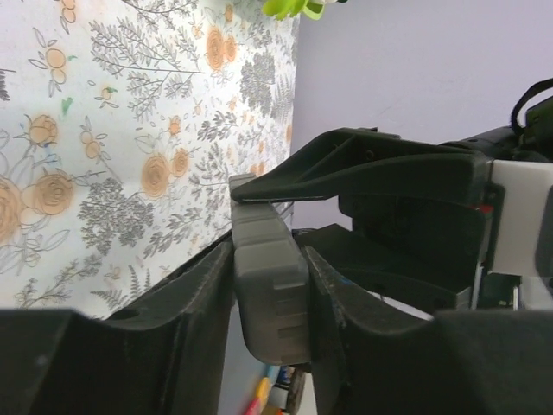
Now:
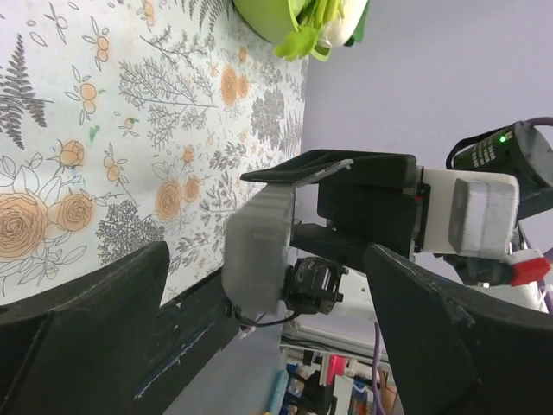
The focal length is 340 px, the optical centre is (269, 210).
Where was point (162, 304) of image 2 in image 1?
[154, 283]
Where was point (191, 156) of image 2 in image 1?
[177, 127]
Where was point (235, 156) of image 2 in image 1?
[225, 125]
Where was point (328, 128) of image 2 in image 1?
[321, 93]
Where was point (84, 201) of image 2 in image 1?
[62, 182]
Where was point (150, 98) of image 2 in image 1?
[129, 65]
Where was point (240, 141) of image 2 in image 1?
[230, 109]
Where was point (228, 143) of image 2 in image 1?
[217, 112]
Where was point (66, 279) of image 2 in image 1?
[49, 266]
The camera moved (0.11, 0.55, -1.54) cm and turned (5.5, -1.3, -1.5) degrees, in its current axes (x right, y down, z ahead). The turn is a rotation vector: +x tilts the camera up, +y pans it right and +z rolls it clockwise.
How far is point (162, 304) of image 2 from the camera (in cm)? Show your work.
In image 1: (154, 283)
Lens distortion: small
With the camera's turn undone = (154, 283) rotated by (-5.5, 1.3, 1.5) degrees = (157, 314)
Parallax in y = 314 - 304 = 10 px
Pixels from centre = 314 - 210 = 104 px
Depth = (focal length * move down - pixels from centre * move ahead) / parallax = (340 * 0.55 - 104 * (-1.54)) / 10 = (187 - (-160.16)) / 10 = 347.16 / 10 = 34.7 cm
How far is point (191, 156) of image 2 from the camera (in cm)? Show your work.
In image 1: (177, 127)
Lens distortion: small
With the camera's turn undone = (177, 127) rotated by (-5.5, 1.3, 1.5) degrees = (189, 159)
Parallax in y = 159 - 156 = 3 px, too small to triangulate
Depth ≈ 35.8 cm
